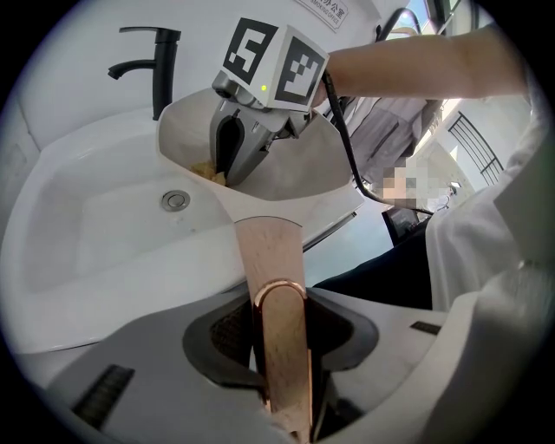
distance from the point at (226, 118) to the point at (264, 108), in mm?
56 mm
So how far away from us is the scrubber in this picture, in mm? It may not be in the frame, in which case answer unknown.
157 mm
